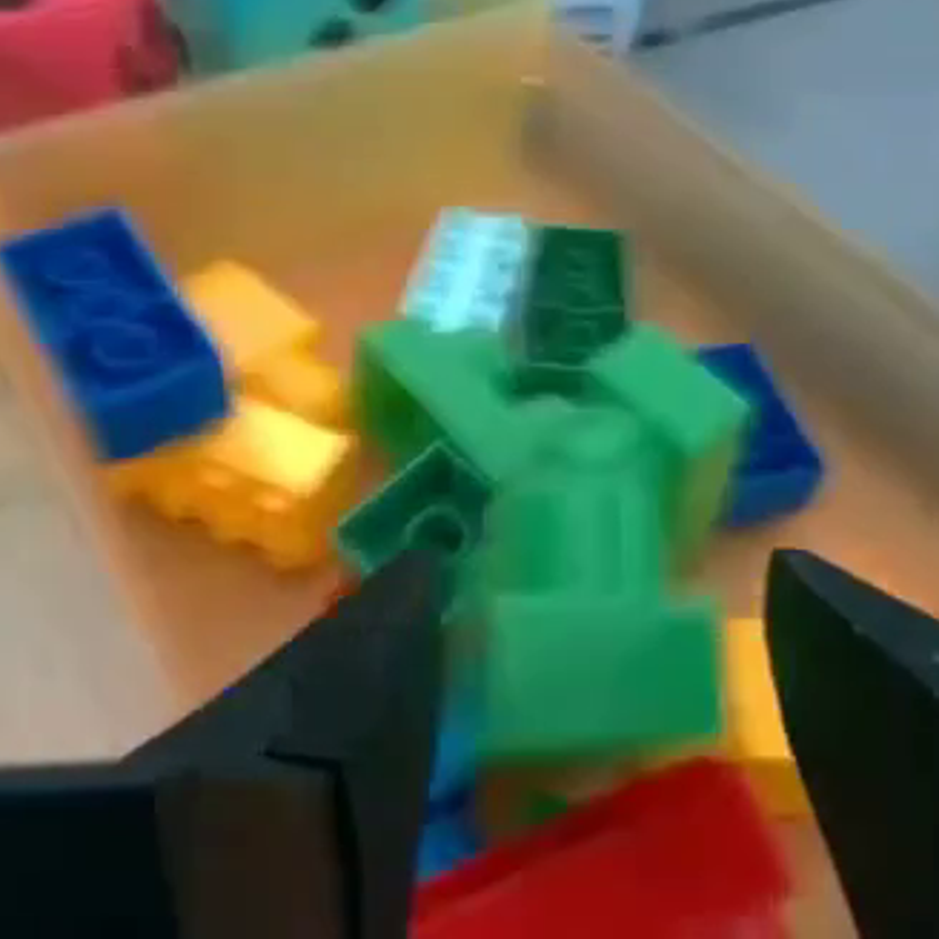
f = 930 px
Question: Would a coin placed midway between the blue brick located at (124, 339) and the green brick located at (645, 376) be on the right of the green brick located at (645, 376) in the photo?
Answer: no

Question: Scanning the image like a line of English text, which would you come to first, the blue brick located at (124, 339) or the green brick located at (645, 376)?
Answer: the blue brick

